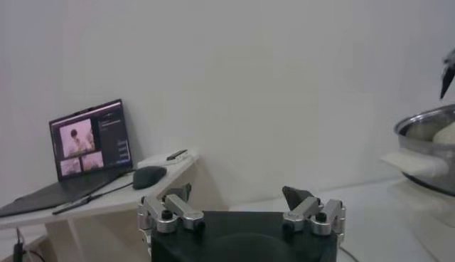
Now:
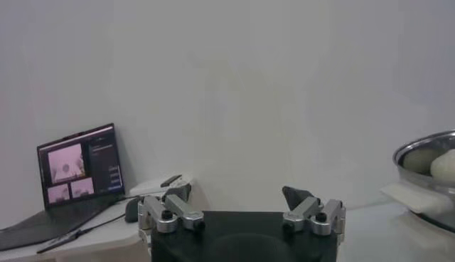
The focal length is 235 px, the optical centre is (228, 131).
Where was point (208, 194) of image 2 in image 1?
[213, 168]
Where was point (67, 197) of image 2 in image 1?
[79, 170]
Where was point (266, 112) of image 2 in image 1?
[271, 88]
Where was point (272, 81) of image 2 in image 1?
[278, 57]
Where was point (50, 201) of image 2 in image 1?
[63, 173]
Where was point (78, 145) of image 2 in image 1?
[88, 120]
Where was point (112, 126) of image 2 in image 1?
[120, 102]
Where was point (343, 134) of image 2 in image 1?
[348, 111]
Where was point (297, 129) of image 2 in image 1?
[302, 105]
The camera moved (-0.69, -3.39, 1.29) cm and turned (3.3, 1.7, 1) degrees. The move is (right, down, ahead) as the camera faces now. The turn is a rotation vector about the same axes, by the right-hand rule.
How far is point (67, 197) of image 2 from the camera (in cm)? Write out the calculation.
In image 1: (79, 170)
Lens distortion: small
Without the rotation = (79, 170) rotated by (-3.3, -1.7, -1) degrees = (68, 188)
Parallax in y = 188 - 197 = -9 px, too small to triangulate
Estimated depth ≈ 86.3 cm
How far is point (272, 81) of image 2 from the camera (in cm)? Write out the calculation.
In image 1: (278, 57)
Lens distortion: small
Without the rotation = (278, 57) rotated by (-3.3, -1.7, -1) degrees = (269, 71)
Parallax in y = 71 - 81 = -10 px
Pixels from centre = 71 - 131 = -60 px
Depth = (focal length · move down - pixels from centre · move ahead) / parallax = (235 · (-3.39) - (-60) · 1.29) / (-10) = (-796.65 - (-77.4)) / (-10) = -719.25 / (-10) = 71.9 cm
